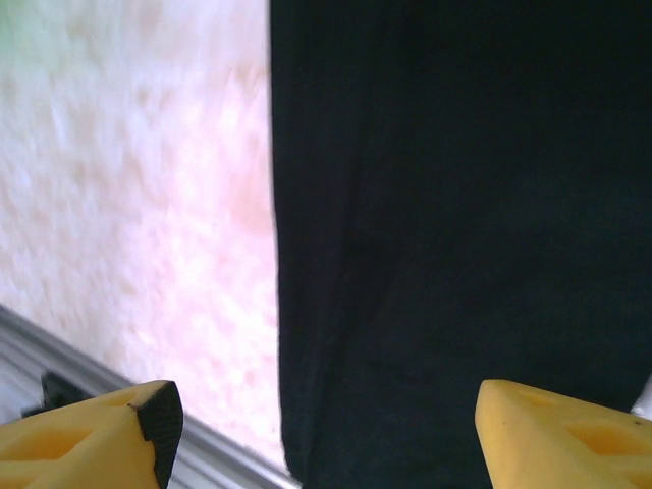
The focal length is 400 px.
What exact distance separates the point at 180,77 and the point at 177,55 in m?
0.014

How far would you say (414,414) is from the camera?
22.2cm

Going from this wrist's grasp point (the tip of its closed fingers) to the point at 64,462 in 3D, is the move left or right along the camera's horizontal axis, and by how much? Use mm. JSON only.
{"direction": "left", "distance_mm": 40}

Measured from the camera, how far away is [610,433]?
0.070 meters

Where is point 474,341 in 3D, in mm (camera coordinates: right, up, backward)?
(73, -46, -196)

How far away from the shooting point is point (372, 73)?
0.188m

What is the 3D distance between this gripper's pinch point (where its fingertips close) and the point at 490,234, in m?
0.120

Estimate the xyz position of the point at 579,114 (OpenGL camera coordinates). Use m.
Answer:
(0.097, 0.052, -0.152)

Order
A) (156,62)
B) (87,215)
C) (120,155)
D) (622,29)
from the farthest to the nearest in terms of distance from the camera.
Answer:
(87,215) → (120,155) → (156,62) → (622,29)

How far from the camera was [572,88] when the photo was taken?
151mm

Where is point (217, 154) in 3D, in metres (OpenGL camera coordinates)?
(-0.072, 0.062, -0.264)

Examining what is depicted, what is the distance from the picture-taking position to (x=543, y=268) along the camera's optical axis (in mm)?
172

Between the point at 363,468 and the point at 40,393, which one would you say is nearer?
the point at 363,468

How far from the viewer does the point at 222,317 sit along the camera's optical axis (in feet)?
0.979

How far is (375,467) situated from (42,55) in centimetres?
42.2

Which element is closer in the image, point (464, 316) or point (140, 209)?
point (464, 316)

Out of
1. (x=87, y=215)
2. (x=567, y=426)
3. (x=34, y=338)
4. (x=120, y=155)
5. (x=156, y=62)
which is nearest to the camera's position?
(x=567, y=426)

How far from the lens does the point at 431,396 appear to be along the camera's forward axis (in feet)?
0.704

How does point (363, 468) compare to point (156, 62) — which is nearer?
point (363, 468)

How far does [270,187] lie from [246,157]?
0.086ft

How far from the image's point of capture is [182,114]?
0.895ft

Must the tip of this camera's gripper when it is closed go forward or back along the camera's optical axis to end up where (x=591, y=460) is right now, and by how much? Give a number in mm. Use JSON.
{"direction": "back", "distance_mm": 35}

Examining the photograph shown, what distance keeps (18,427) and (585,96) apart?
193mm

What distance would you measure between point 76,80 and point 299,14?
23.1 centimetres

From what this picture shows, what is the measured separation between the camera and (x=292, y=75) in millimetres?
210

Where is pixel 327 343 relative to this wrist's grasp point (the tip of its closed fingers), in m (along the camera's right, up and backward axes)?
(0.000, -0.022, -0.150)

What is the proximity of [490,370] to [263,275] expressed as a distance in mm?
148
